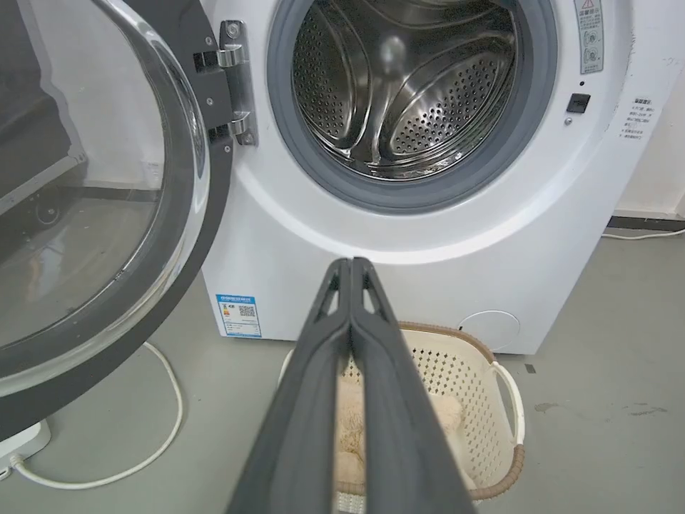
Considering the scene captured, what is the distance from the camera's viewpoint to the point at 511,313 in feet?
1.94

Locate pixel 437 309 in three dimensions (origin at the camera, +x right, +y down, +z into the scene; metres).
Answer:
(0.162, 0.091, 0.597)

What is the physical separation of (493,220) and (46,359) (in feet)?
1.70

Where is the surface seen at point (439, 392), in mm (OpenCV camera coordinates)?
(164, 229, 587)

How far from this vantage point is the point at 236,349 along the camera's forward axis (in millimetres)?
704

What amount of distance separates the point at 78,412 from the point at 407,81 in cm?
87.3

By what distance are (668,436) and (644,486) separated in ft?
0.40

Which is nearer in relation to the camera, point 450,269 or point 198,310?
point 450,269

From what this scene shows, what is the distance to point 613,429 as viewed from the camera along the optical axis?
57.1cm

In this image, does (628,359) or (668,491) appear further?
(628,359)

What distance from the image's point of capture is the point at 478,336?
635 mm

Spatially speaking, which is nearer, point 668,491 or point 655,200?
point 668,491

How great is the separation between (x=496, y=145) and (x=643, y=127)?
0.557 ft

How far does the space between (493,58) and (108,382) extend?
961mm

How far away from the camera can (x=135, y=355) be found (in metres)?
0.69

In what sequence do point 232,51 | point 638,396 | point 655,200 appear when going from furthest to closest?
1. point 655,200
2. point 638,396
3. point 232,51

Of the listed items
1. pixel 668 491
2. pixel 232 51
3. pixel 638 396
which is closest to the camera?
pixel 232 51

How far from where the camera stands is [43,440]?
55.3 centimetres

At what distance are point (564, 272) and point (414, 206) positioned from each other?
10.28 inches

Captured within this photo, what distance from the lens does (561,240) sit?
491 millimetres

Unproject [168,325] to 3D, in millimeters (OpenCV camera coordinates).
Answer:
(-367, 144, 755)

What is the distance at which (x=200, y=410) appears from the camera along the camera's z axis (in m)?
0.60

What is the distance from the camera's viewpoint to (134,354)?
0.70 m
